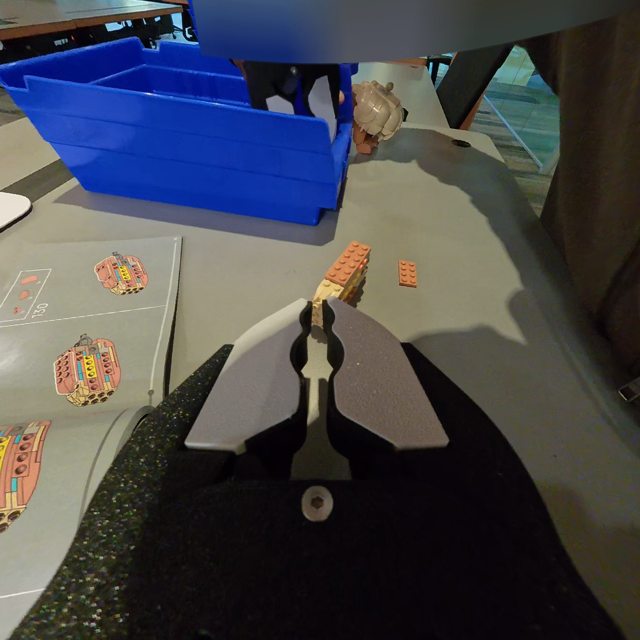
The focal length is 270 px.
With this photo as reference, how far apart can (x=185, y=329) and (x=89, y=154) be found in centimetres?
21.6

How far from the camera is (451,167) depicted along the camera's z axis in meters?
0.421

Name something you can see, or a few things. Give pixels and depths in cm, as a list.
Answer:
- orange-topped brick assembly (347,273): 19.1 cm

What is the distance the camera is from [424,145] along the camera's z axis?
470mm

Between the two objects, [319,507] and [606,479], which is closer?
[319,507]

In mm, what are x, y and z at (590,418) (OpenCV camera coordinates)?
(183, 67, 182)

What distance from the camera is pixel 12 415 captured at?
14.8 centimetres

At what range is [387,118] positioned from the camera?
1.246ft

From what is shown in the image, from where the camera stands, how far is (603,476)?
0.160 m

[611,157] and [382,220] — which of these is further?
[382,220]

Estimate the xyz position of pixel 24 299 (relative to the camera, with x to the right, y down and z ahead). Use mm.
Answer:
(-224, -16, 204)

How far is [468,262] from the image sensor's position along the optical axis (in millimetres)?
277

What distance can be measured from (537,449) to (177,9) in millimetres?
3356

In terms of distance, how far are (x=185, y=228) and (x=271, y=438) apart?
274 millimetres

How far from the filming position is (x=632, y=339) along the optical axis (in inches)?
7.94

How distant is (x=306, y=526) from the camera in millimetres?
47

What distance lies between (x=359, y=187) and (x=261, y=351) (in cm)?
33.6

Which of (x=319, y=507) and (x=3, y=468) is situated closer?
(x=319, y=507)
